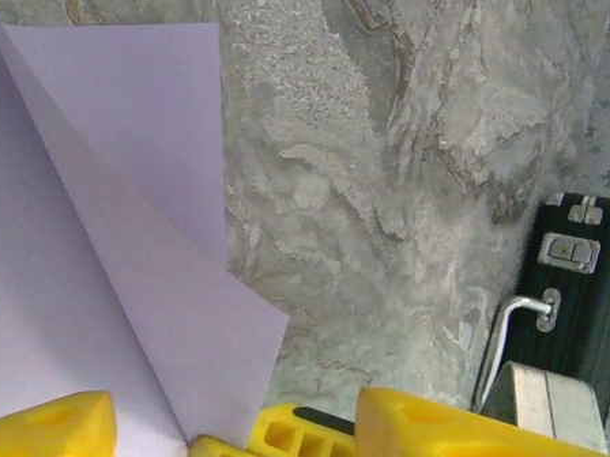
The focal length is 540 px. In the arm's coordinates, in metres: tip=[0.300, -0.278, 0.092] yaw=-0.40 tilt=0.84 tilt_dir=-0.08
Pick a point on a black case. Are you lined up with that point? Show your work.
Black case: pixel (587, 287)
Going straight down, the gripper lands at: (31, 308)
Offset right in the image ~ 0.424 m
Offset up in the image ~ -0.089 m, after correcting for the viewing angle (in raw pixels, the point is above the landing spot)
Image right, in the arm's axes = (cos(yaw), sin(yaw)) = (cos(-0.40), sin(-0.40)) = (0.921, -0.389)
Image up, in the arm's axes = (-sin(yaw), cos(yaw)) = (0.389, 0.921)
Move = offset right * image right + offset up * image up = 0.424 * (0.921, -0.389) + (-0.089) * (0.389, 0.921) = (0.356, -0.247) m
Target = tip + move = (0.300, -0.278) + (0.356, -0.247) = (0.656, -0.525) m
Length of the move = sqrt(0.356**2 + (-0.247)**2) = 0.433 m
Lined up (within 0.02 m)? 0.433 >= 0.02, so no
